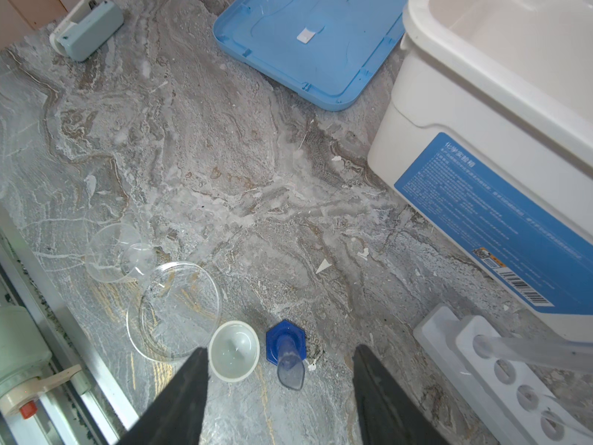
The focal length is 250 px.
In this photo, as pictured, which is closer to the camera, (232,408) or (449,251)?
(232,408)

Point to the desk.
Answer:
[212, 154]

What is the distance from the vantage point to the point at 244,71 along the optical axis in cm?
35.9

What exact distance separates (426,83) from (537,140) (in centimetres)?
7.4

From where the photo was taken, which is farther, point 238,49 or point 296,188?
point 238,49

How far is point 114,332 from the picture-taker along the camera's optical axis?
24.4cm

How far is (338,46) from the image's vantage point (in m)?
0.38

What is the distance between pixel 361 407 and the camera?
91 mm

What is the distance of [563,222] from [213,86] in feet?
1.28

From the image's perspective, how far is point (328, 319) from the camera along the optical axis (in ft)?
0.87

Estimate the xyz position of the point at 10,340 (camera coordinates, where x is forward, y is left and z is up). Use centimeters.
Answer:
(19.8, 24.7, -9.6)

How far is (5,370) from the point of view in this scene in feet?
0.62

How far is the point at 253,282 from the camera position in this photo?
0.884ft

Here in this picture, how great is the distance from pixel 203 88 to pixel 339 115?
0.643 feet

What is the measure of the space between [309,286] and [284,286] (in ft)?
0.09

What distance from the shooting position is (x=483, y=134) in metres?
0.18

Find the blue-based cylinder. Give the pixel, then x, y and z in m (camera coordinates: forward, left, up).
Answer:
(286, 346), at (0.229, 0.010, -0.107)

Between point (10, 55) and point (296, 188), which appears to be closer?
point (296, 188)

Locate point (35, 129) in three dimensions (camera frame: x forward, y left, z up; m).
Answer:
(0.307, 0.350, 0.117)
